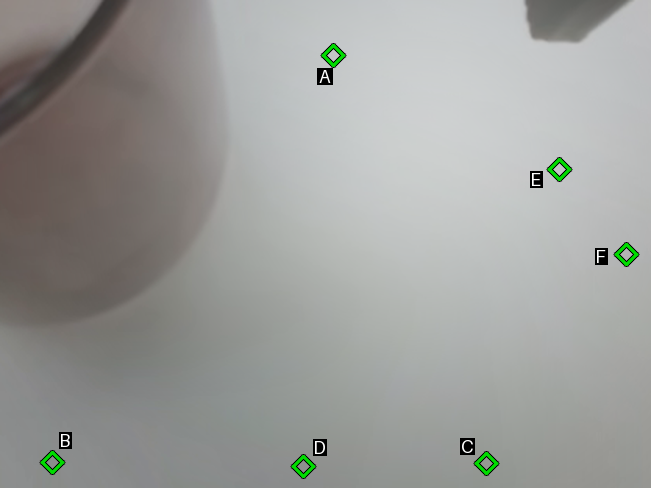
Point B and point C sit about 7.5 centimetres from each other.
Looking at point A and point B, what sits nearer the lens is point B.
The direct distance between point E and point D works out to 7.1 centimetres.
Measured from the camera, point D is 13.1 centimetres away.
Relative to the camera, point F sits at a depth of 14.2 centimetres.
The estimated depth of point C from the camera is 13.1 centimetres.
